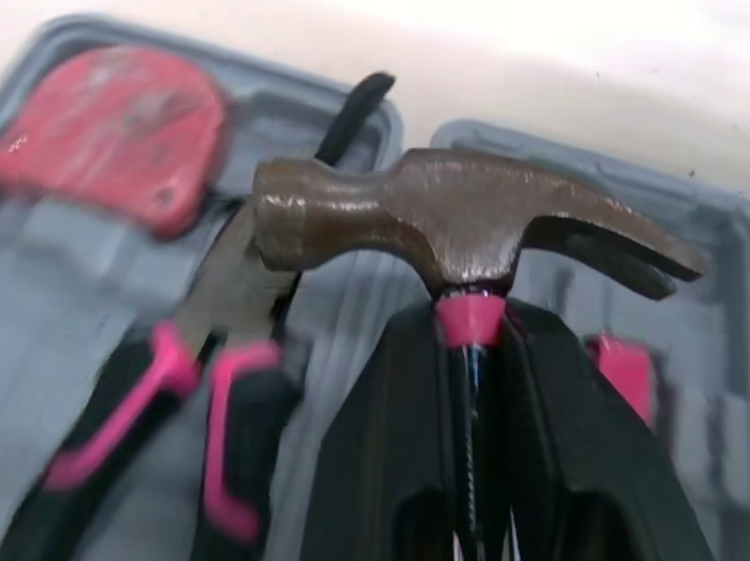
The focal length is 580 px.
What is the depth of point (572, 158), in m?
0.195
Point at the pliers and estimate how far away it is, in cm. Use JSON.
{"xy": [189, 387], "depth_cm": 15.0}
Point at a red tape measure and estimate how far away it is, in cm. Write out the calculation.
Pixel: (108, 134)
Edge pixels: (24, 104), (221, 161)
Span in the image = √((221 − 24)² + (161 − 104)²) = 205 px
Physical span ≈ 6.1 cm
Depth = focal length × physical span / span in the image = 580 × 6.1 / 205 = 17.3 cm
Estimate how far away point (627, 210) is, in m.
0.099
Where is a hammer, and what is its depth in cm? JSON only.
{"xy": [472, 218], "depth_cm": 9.6}
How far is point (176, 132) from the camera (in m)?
0.176
